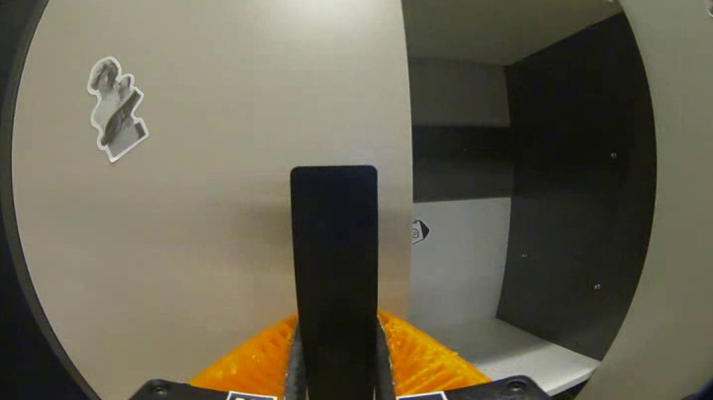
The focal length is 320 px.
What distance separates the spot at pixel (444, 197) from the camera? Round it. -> 8 in
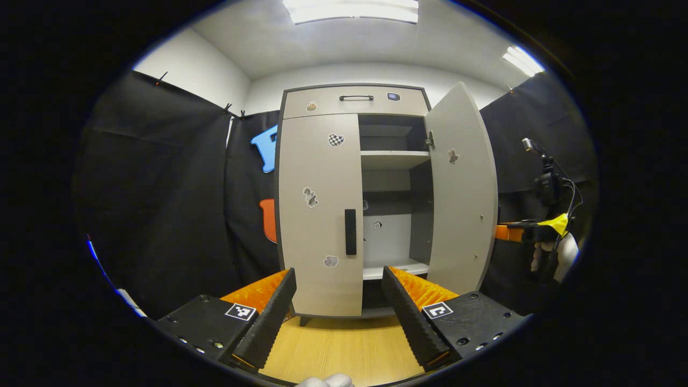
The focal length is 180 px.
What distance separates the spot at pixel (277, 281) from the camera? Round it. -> 5 in
